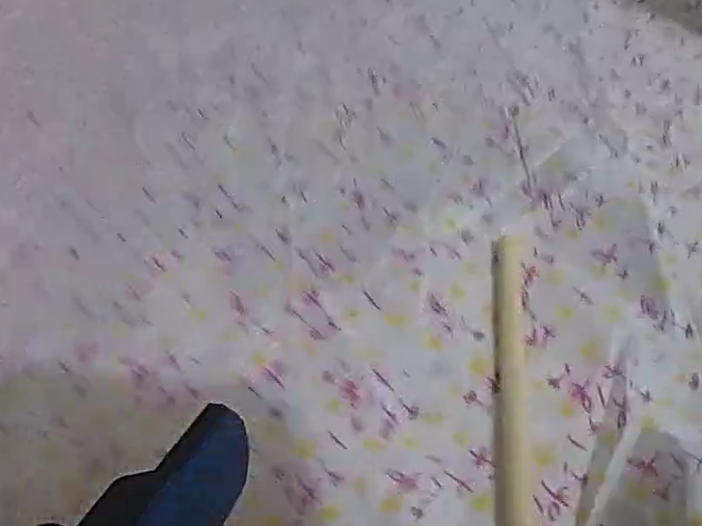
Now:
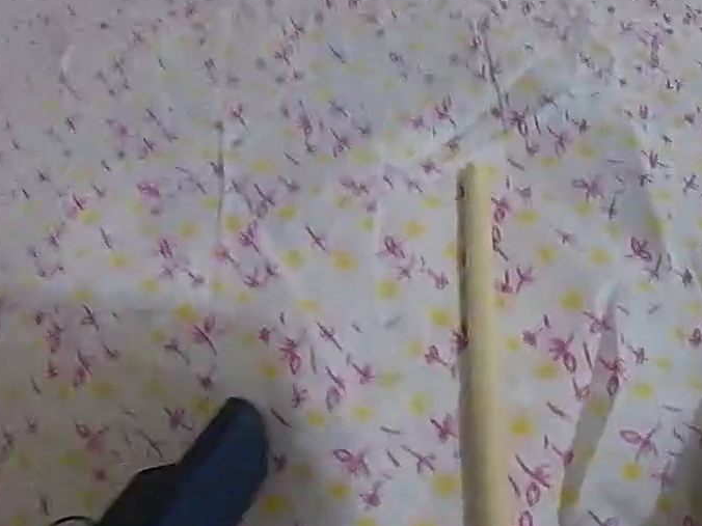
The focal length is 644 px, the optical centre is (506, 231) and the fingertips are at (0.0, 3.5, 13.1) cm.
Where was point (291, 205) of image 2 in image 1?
[349, 271]
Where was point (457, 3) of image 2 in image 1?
[491, 91]
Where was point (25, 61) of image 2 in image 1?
[96, 131]
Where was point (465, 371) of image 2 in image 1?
[498, 410]
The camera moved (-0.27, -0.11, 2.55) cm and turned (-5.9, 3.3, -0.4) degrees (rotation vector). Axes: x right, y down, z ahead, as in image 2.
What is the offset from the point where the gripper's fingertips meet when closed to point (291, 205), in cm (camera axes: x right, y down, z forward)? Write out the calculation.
Same point in image 1: (349, 271)
Lens distortion: too large to triangulate
Depth ≈ 14.4 cm
Right of the camera ≈ -5.0 cm
Down from the camera ≈ -0.6 cm
Offset = (right, down, depth) − fingertips = (-5.0, -0.6, 14.4) − (0.0, 3.5, 13.1) = (-5.0, -4.1, 1.3) cm
Is that point where the fingertips would close? no
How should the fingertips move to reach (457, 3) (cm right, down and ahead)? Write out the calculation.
Same point in image 1: (491, 91)
Lens distortion: too large to triangulate
Depth ≈ 19.6 cm
Right of the camera ≈ -1.6 cm
Down from the camera ≈ -7.3 cm
Offset = (right, down, depth) − fingertips = (-1.6, -7.3, 19.6) − (0.0, 3.5, 13.1) = (-1.6, -10.8, 6.5) cm
Is that point where the fingertips would close? no
